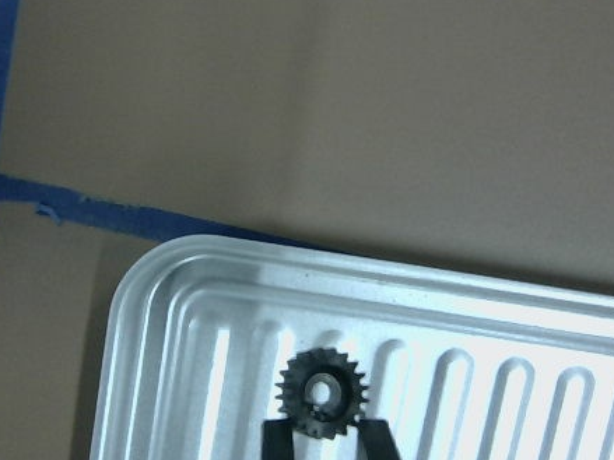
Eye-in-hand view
**How many mm is the small black toothed bearing gear from the camera along each axis? The axes are x right, y down, z forward; give signed x, y, z.**
(11, 41, 164)

